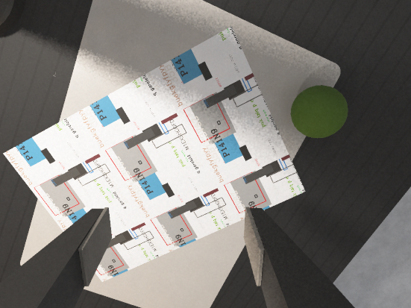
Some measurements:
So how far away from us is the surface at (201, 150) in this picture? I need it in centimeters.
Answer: Approximately 32.3 cm
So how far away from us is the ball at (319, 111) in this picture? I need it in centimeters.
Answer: Approximately 26.1 cm
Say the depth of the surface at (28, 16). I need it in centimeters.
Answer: Approximately 27.5 cm
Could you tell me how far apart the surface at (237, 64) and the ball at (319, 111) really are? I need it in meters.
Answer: Approximately 0.097 m
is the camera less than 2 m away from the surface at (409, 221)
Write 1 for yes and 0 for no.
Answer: 1
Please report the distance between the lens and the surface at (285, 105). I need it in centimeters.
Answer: Approximately 30.9 cm
